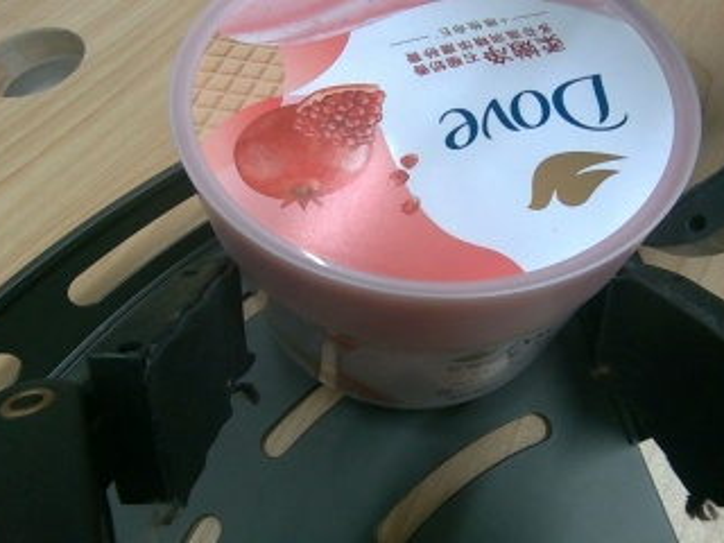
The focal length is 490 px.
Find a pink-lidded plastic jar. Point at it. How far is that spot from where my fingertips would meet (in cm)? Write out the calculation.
Where the fingertips would meet: at (419, 304), depth ≈ 11.4 cm
Pink-lidded plastic jar: at (440, 148), depth ≈ 7.3 cm
Forward = object depth - fingertip depth = 7.3 - 11.4 = -4.1 cm
Right of the fingertips ≈ 0.0 cm
Down from the fingertips ≈ -2.6 cm
Straight-line distance = √(forward² + right² + down²) = √((-4.1)² + 0.0² + (-2.6)²) = 4.9 cm
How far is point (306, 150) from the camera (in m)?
0.07
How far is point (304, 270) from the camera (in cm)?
6.4
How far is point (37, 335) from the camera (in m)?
0.14
